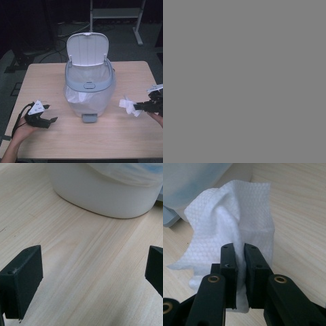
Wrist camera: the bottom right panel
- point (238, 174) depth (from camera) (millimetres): 246
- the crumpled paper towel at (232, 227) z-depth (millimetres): 106
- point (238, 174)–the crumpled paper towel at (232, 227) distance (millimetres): 175
